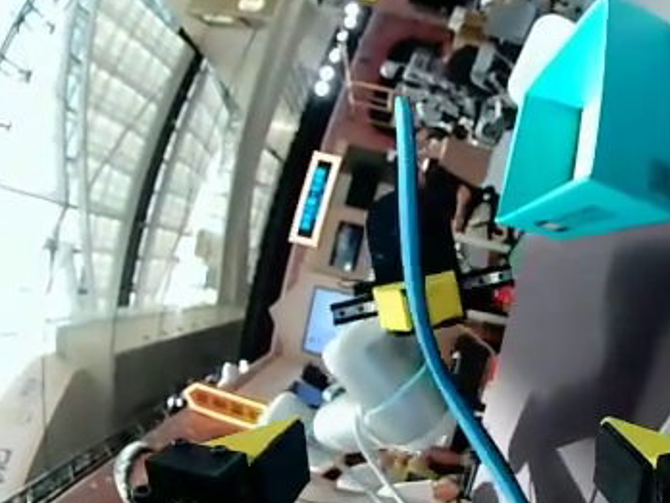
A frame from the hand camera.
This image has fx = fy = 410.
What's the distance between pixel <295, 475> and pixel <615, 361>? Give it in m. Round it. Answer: Somewhere around 0.50 m.
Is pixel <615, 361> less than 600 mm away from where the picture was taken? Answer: yes
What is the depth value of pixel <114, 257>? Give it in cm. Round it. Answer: Around 528 cm.
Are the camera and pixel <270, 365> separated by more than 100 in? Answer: yes
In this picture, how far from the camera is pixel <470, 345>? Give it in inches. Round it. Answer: Maybe 98 in.
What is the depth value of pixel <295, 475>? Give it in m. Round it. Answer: The camera is 0.10 m from pixel <295, 475>.
